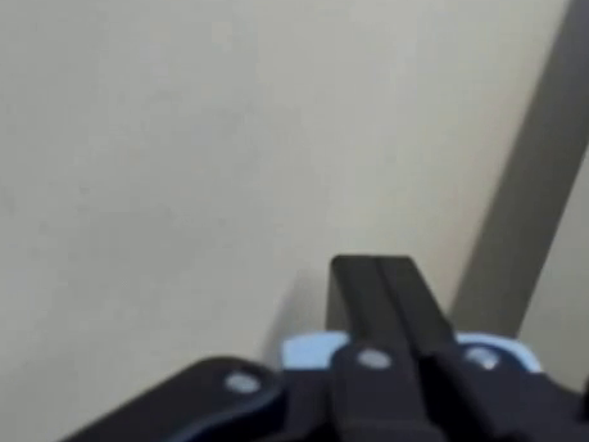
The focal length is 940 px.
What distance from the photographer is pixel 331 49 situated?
7.32 inches

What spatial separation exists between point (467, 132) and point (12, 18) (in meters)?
0.113

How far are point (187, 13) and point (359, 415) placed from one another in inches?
3.22

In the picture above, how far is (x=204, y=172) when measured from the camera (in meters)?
0.169

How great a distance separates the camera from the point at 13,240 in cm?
14.5

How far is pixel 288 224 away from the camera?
184mm

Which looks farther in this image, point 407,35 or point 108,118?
point 407,35

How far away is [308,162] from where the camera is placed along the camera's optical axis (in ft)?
0.609

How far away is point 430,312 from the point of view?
14.7cm

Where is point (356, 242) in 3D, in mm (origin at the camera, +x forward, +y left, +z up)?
(197, -12, -4)

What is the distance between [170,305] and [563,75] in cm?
12.4

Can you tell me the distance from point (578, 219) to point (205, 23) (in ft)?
0.266

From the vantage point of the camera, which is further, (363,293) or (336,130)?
(336,130)

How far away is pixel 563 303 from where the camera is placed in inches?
7.16

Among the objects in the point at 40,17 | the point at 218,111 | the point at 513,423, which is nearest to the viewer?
the point at 513,423

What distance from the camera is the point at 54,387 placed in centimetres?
15.3

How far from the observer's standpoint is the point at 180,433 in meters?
0.108

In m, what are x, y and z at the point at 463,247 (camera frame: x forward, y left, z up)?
(0.222, -0.038, -0.006)

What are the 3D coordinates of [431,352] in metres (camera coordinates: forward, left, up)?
(0.133, -0.019, -0.018)

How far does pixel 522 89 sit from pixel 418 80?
0.121 feet

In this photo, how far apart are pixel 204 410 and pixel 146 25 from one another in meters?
0.072

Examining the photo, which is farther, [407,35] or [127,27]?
[407,35]

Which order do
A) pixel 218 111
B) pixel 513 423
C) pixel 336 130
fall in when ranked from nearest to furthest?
1. pixel 513 423
2. pixel 218 111
3. pixel 336 130
